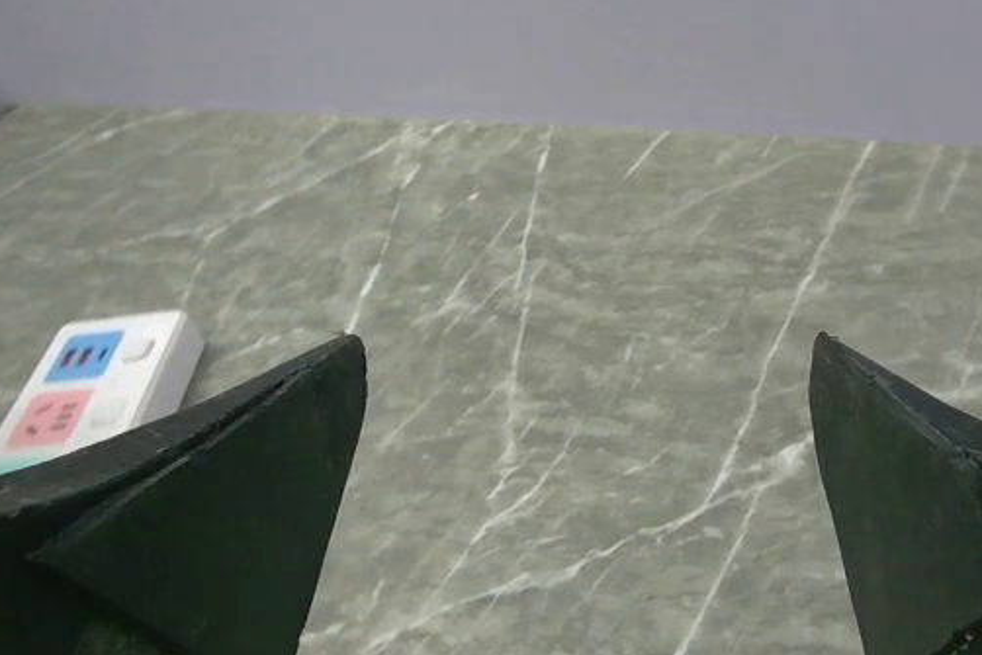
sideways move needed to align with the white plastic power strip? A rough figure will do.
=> 271 millimetres left
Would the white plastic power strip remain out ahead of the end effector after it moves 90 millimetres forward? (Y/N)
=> Y
